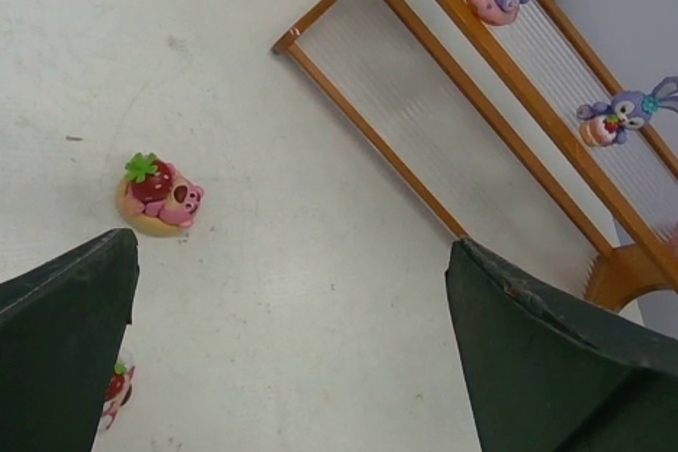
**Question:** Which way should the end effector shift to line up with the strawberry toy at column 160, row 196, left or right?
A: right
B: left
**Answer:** B

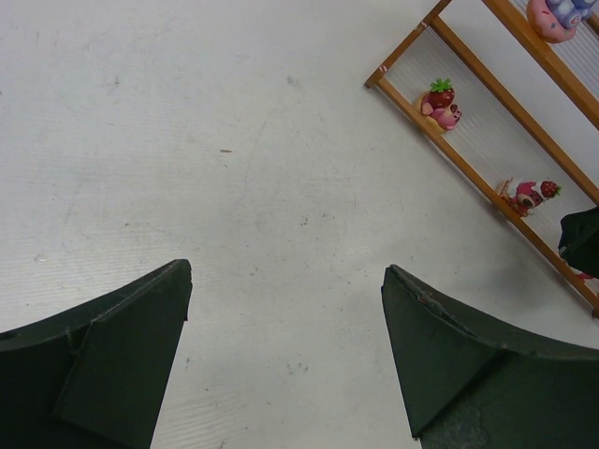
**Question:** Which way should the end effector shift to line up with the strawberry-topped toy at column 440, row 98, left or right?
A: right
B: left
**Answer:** A

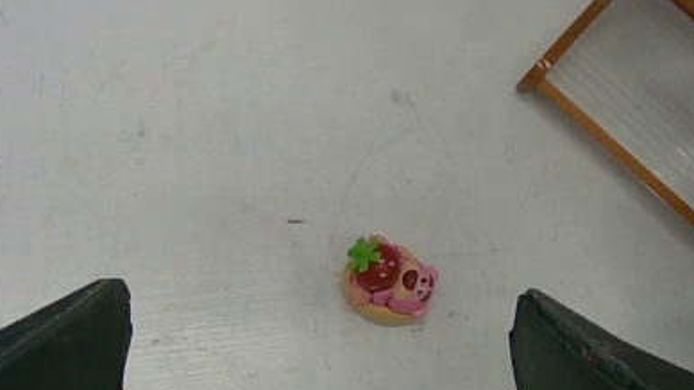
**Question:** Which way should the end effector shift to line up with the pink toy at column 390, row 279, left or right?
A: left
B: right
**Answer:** B

